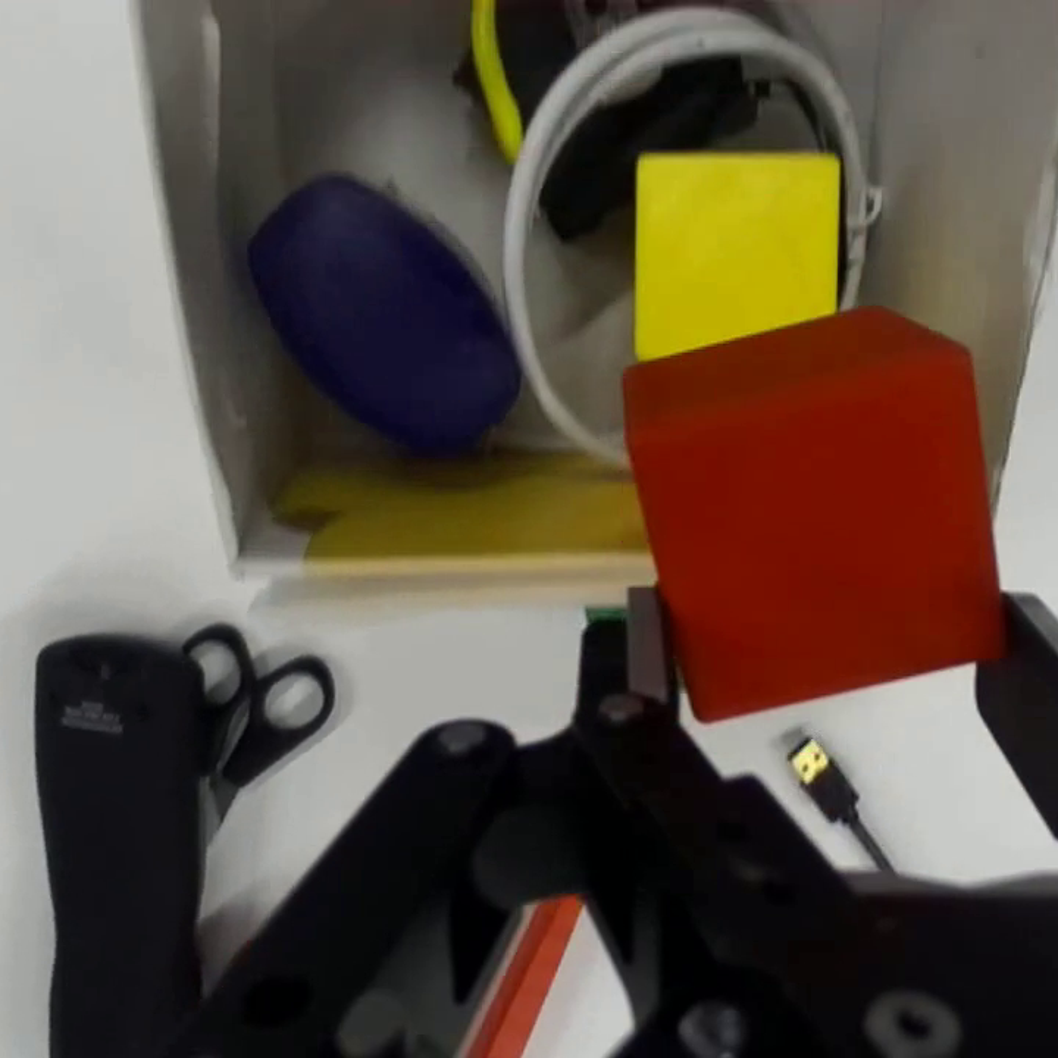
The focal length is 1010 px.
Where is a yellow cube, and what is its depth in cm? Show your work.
Pixel: (735, 243)
Endpoints: (635, 257), (838, 257)
Span in pixels = 838 - 635 = 203 px
True span ~ 5.2 cm
Depth = focal length * true span / span in pixels = 1010 * 5.2 / 203 = 25.9 cm
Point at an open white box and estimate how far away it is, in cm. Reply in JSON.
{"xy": [190, 293], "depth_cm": 20.7}
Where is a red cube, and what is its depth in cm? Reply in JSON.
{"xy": [814, 513], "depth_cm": 15.1}
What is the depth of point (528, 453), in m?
0.309
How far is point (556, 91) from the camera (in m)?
0.235
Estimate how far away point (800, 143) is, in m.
0.293
